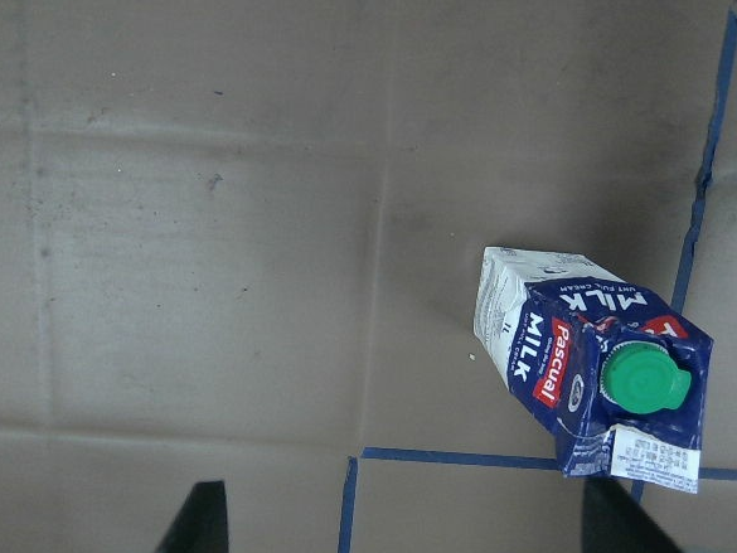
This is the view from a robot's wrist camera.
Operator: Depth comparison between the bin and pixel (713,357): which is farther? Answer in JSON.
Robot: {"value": null}
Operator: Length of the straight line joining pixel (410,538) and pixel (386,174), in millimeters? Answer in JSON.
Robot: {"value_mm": 301}
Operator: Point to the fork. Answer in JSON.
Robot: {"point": null}
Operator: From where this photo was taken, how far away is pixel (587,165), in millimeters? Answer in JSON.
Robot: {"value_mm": 420}
